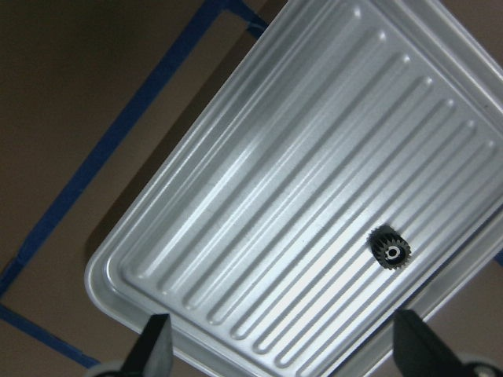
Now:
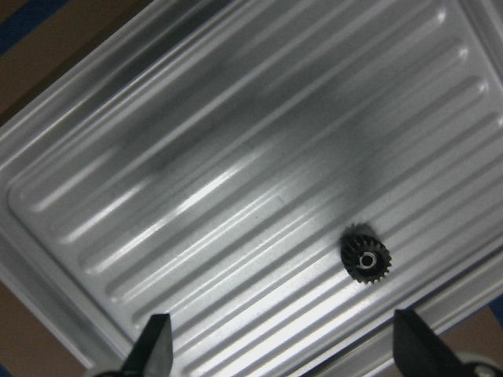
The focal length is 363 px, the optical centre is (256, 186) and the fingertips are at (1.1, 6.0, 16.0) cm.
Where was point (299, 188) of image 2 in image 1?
[330, 213]
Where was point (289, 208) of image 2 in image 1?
[326, 228]
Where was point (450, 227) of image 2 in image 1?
[450, 211]
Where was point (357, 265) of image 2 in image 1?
[386, 257]
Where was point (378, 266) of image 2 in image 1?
[401, 255]
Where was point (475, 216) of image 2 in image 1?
[467, 198]
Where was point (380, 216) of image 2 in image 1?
[395, 216]
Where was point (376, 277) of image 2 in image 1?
[401, 263]
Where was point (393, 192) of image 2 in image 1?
[400, 198]
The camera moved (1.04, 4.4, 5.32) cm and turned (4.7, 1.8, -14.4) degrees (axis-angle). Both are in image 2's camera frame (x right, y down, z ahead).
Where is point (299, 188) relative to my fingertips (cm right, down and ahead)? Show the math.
In image 1: (330, 213)
Lens distortion: small
Without the rotation = (330, 213) rotated by (-4.7, -1.8, 14.4) degrees = (306, 259)
Parallax in y = 259 − 188 = 71 px
Pixels from centre = 259 − 186 = 73 px
Depth = (focal length × move down − pixels from centre × move ahead) / parallax = (363 × 4.4 − 73 × 5.32) / 71 = (1597.2 − 388.36) / 71 = 1208.84 / 71 = 17.0 cm
Right of the camera = (x − centre x) × depth / focal length = (299 − 256) × 17.0 / 363 = 2.0 cm
Down from the camera = (y − centre y) × depth / focal length = (188 − 186) × 17.0 / 363 = 0.1 cm
From the fingertips = (right, down, depth) − fingertips = (2.0, 0.1, 17.0) − (1.1, 6.0, 16.0) = (0.9, -5.9, 1.0) cm
Between the fingers? no
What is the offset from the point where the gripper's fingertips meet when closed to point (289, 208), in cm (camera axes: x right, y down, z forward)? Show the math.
In image 1: (326, 228)
Lens distortion: small
Without the rotation = (326, 228) rotated by (-4.7, -1.8, 14.4) degrees = (299, 273)
Parallax in y = 273 − 208 = 65 px
Pixels from centre = 273 − 186 = 87 px
Depth = (focal length × move down − pixels from centre × move ahead) / parallax = (363 × 4.4 − 87 × 5.32) / 65 = (1597.2 − 462.84) / 65 = 1134.36 / 65 = 17.5 cm
Right of the camera = (x − centre x) × depth / focal length = (289 − 256) × 17.5 / 363 = 1.6 cm
Down from the camera = (y − centre y) × depth / focal length = (208 − 186) × 17.5 / 363 = 1.1 cm
From the fingertips = (right, down, depth) − fingertips = (1.6, 1.1, 17.5) − (1.1, 6.0, 16.0) = (0.5, -4.9, 1.5) cm
Between the fingers? no
